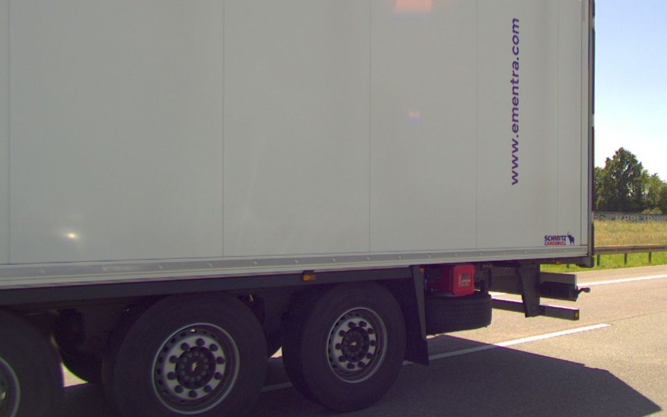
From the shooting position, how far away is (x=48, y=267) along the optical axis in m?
3.64

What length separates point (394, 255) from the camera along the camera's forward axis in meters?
4.93

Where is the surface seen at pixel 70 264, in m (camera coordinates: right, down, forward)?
(-1.50, 0.31, 3.73)

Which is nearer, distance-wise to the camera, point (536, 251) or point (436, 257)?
point (436, 257)

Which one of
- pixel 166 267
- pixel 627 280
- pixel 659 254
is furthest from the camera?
pixel 659 254

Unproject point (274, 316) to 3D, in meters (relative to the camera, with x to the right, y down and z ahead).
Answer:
(-0.63, 1.14, 6.81)

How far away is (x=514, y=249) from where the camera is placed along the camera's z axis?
572 cm

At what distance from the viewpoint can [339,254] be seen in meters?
4.67

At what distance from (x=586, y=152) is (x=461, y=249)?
83.6 inches

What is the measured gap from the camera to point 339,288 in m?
4.99

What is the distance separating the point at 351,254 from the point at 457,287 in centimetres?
141

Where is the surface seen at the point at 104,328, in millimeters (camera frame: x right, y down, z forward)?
(-2073, 1060, 5890)

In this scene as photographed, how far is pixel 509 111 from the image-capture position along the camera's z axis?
5.77m

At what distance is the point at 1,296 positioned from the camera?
3.57m

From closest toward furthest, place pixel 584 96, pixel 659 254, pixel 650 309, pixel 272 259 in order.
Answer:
pixel 272 259
pixel 584 96
pixel 650 309
pixel 659 254

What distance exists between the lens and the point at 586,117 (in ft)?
21.0

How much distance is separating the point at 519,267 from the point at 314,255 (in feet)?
9.02

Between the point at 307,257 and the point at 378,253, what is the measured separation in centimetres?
66

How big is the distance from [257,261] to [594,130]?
4.22m

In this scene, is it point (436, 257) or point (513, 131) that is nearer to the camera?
point (436, 257)

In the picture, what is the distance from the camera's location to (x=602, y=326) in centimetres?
850

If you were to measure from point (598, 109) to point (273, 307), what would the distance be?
4173 mm

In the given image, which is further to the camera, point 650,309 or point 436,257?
point 650,309
